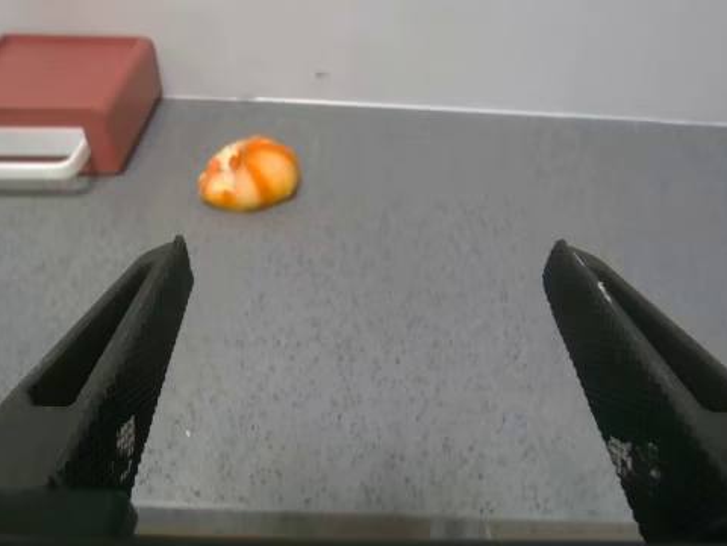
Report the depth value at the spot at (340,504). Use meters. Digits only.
0.295
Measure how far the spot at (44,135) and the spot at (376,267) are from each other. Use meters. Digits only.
0.365
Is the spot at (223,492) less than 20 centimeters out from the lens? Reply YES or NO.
NO
